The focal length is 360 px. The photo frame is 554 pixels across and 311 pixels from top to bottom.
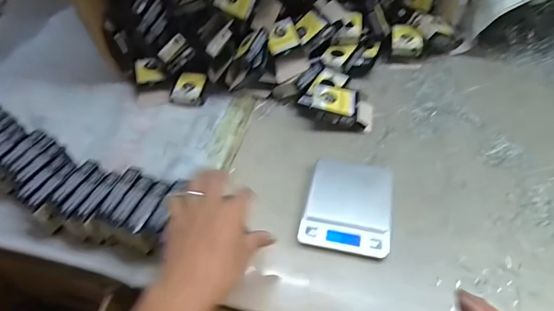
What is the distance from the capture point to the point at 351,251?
1.395 ft

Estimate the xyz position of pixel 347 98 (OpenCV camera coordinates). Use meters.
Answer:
(0.107, -0.086, 0.548)

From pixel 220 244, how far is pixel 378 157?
294 millimetres

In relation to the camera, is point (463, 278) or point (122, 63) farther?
point (122, 63)

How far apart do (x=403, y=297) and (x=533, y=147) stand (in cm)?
30.6

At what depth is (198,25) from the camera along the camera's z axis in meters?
0.640

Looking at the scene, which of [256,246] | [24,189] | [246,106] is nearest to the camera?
[256,246]

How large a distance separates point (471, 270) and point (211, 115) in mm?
425

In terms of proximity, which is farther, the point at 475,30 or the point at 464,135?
the point at 475,30

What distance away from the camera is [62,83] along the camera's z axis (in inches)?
25.63

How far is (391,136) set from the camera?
54.4 centimetres

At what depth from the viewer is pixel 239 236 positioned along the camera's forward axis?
324mm

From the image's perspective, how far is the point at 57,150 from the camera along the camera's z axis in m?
0.476

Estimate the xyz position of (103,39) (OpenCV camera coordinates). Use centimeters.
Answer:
(-28.0, -18.7, 58.6)

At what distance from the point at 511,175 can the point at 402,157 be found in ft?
0.474

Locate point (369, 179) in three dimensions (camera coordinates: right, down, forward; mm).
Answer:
(122, 32, 476)

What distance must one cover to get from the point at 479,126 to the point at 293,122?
278 millimetres

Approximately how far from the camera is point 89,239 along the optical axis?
1.472 ft

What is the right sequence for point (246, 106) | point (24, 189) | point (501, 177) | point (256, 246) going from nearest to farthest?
point (256, 246), point (24, 189), point (501, 177), point (246, 106)

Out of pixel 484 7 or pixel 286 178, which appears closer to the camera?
pixel 286 178

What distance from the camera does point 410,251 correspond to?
429 millimetres

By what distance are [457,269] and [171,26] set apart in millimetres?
575

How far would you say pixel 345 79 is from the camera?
0.596 meters
